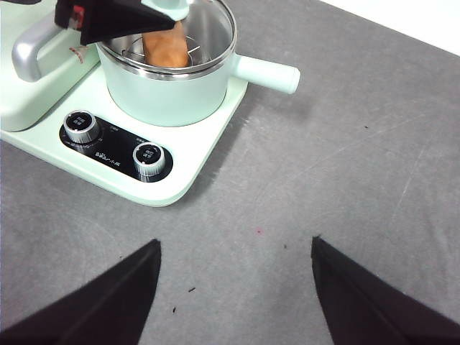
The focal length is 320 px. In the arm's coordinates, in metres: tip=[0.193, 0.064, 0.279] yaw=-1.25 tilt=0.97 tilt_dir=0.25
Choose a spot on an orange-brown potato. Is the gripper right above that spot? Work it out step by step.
Orange-brown potato: at (165, 47)
Where the gripper would land: (209, 341)
Offset right in the picture ≈ -0.067 m
Offset up in the picture ≈ 0.270 m
Picture right, in the arm's axes = (cos(yaw), sin(yaw)) = (cos(-1.25), sin(-1.25)) = (0.315, -0.949)
Picture up, in the arm's axes = (-sin(yaw), cos(yaw)) = (0.949, 0.315)
Move = offset right × picture right + offset up × picture up = -0.067 × (0.315, -0.949) + 0.270 × (0.949, 0.315) = (0.235, 0.149) m
New position = tip + move = (0.193, 0.064) + (0.235, 0.149) = (0.428, 0.213) m
Distance to move = √(0.235² + 0.149²) = 0.278 m
Lined up (within 0.02 m)? 0.278 ≥ 0.02, so no
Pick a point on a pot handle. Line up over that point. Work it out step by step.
Pot handle: at (275, 75)
Where the gripper would land: (209, 341)
Offset right in the picture ≈ 0.060 m
Offset up in the picture ≈ 0.264 m
Picture right, in the arm's axes = (cos(yaw), sin(yaw)) = (cos(-1.25), sin(-1.25)) = (0.315, -0.949)
Picture up, in the arm's axes = (-sin(yaw), cos(yaw)) = (0.949, 0.315)
Move = offset right × picture right + offset up × picture up = 0.060 × (0.315, -0.949) + 0.264 × (0.949, 0.315) = (0.269, 0.026) m
New position = tip + move = (0.193, 0.064) + (0.269, 0.026) = (0.462, 0.090) m
Distance to move = √(0.269² + 0.026²) = 0.270 m
Lined up already (within 0.02 m)? 0.270 ≥ 0.02, so no
